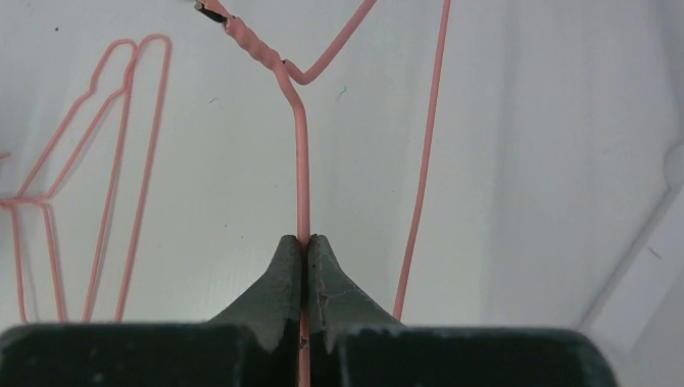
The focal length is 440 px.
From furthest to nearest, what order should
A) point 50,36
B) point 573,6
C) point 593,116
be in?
point 50,36 > point 573,6 > point 593,116

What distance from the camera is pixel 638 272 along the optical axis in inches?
13.71

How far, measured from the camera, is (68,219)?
43.9 cm

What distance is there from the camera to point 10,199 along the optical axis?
17.90 inches

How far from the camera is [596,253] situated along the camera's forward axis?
369mm

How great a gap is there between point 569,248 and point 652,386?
0.365ft

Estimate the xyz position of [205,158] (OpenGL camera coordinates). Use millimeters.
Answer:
(-138, 35, -437)

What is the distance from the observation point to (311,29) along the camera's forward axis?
46.2cm

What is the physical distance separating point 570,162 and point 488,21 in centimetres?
15.7

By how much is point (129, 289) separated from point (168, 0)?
0.331m

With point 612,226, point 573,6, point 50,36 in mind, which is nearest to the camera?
point 612,226

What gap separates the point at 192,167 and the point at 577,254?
1.168 ft

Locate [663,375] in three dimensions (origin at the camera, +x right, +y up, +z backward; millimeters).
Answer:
(235, -134, -340)

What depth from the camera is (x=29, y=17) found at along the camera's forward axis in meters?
0.523

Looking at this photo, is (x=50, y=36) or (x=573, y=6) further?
(x=50, y=36)

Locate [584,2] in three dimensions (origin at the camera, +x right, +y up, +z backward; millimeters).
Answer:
(228, 181, -432)

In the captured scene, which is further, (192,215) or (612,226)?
(192,215)

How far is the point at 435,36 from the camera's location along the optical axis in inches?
17.36

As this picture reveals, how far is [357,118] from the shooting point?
427mm

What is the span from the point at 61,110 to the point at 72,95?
0.022 m

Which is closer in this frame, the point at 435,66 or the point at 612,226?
the point at 612,226

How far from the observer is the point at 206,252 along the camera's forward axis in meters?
0.410

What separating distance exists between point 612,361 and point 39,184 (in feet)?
1.833
